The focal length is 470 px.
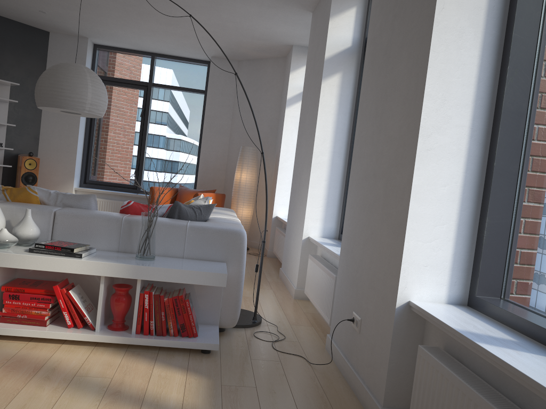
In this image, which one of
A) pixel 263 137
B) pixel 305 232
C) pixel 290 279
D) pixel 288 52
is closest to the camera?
pixel 305 232

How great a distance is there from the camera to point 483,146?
2.14 m

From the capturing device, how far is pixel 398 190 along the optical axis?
226cm

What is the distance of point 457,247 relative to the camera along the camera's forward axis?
2.16 metres

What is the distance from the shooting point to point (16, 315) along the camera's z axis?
2.70m

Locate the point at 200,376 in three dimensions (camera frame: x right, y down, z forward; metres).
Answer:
(-0.38, 0.91, 2.49)

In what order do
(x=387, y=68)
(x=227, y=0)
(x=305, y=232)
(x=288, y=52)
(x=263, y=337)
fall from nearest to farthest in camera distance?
1. (x=387, y=68)
2. (x=263, y=337)
3. (x=305, y=232)
4. (x=227, y=0)
5. (x=288, y=52)

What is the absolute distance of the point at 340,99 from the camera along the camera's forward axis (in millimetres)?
4381

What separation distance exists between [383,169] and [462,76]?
23.7 inches

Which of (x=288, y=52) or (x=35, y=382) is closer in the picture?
(x=35, y=382)

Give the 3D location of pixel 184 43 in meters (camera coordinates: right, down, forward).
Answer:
(-1.35, -2.45, 7.20)

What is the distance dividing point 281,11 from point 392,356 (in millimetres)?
4340

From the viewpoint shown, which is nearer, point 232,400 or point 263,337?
point 232,400

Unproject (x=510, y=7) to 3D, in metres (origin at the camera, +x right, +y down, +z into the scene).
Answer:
(1.06, -0.88, 2.11)

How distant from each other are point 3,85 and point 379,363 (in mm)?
7007

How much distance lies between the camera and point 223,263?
121 inches

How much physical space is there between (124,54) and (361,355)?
7149mm

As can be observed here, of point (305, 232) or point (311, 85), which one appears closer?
point (305, 232)

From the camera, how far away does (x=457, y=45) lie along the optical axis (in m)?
2.10

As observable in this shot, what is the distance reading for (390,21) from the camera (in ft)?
8.69

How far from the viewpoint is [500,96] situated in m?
2.10

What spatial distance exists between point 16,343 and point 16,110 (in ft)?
18.5

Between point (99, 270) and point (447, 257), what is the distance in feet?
6.07
